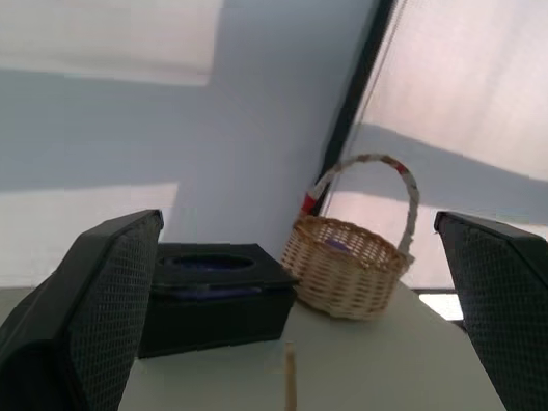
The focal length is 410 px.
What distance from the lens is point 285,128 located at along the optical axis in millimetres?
797

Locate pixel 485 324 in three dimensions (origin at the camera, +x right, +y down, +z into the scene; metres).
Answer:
(0.043, 0.024, 0.084)

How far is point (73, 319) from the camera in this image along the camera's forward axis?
6.0cm

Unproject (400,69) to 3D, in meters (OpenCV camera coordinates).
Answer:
(0.251, -0.273, 0.816)

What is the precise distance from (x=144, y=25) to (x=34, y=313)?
24.73 inches

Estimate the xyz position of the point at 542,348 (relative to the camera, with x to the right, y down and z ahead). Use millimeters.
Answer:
(44, 23, 68)

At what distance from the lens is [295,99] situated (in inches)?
30.60

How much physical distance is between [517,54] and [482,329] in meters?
1.052

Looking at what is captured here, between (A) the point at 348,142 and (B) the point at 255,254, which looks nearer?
(B) the point at 255,254

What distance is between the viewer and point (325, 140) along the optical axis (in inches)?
33.50

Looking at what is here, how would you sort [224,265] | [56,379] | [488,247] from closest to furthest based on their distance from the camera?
[56,379] < [488,247] < [224,265]

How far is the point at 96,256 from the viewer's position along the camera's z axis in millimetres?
71

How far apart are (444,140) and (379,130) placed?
0.200 metres

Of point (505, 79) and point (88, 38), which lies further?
point (505, 79)

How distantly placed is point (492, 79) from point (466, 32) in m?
0.152

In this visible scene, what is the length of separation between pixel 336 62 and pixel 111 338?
77.8cm

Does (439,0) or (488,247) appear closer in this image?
(488,247)

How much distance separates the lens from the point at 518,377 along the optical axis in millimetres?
74

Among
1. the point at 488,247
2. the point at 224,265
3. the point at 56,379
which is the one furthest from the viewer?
the point at 224,265

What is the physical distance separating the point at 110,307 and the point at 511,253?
2.88 inches

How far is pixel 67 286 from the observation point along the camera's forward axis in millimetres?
65

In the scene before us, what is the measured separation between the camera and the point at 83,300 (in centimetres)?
6.3

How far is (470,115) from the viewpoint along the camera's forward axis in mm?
958
